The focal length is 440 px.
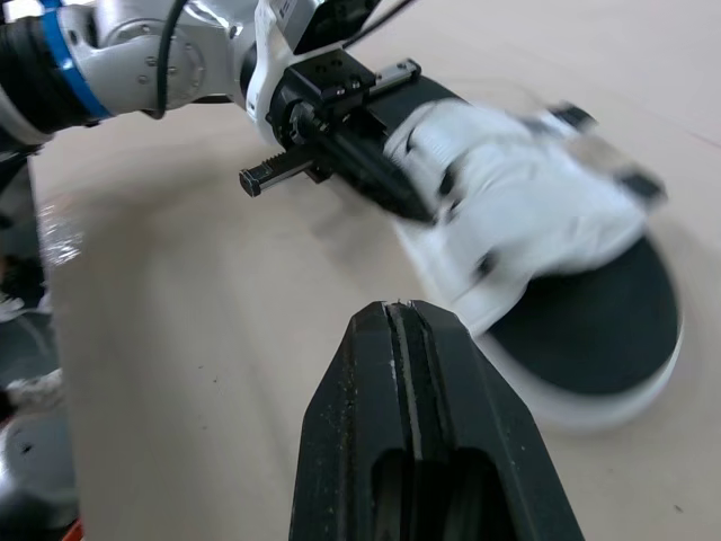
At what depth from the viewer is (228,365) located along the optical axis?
7.84 inches

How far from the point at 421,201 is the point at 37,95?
21.5 centimetres

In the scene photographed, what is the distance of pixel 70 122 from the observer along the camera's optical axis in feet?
0.830

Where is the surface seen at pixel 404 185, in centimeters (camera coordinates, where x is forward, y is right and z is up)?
(20.2, 1.9, 4.1)

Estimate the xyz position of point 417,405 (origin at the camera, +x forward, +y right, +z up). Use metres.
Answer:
(0.062, 0.007, -0.018)

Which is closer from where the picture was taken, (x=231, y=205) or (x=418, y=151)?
(x=418, y=151)

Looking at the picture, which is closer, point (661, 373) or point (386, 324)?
point (386, 324)

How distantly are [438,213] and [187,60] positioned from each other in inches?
6.71

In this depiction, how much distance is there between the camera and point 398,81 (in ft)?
0.766

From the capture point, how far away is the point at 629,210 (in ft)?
0.596

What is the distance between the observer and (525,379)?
0.165 m

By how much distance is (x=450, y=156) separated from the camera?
190 mm

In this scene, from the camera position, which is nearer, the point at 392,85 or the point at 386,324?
the point at 386,324

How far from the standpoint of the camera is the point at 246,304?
0.220 m

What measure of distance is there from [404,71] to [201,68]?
0.386ft

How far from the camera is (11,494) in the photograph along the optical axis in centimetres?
31.9

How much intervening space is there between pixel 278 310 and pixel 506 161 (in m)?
0.124

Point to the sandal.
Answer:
(530, 215)
